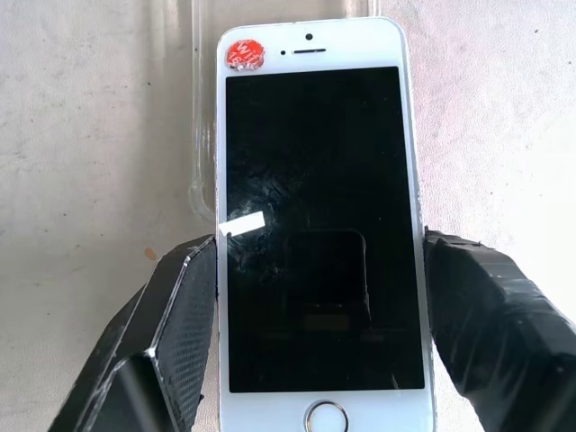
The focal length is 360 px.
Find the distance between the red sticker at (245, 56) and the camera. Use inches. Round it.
Approx. 4 in
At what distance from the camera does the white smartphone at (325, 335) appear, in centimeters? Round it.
Approx. 9 cm
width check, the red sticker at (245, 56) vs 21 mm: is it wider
Nope
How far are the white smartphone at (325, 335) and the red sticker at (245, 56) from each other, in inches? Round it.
Approx. 3 in
